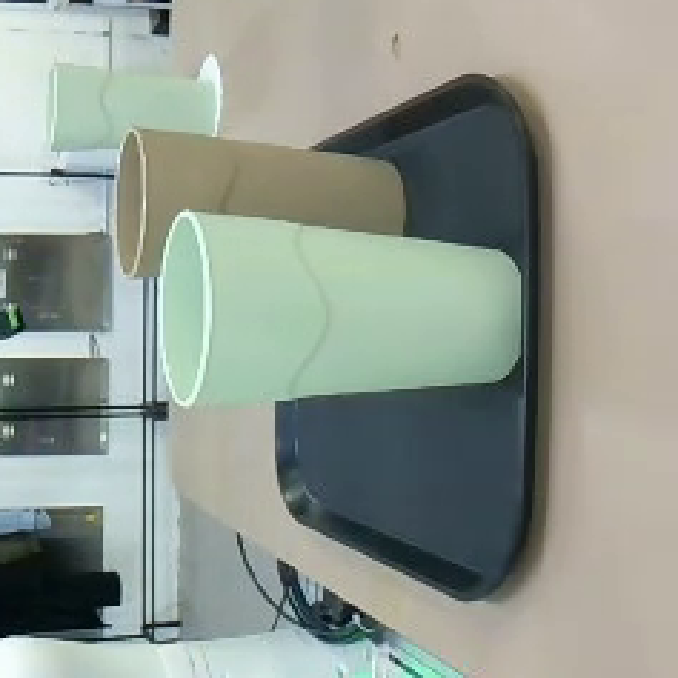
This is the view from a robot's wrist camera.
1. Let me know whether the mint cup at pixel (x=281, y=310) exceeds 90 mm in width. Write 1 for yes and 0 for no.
0
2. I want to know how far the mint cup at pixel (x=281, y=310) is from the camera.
423 mm
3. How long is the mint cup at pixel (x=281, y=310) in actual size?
169 mm
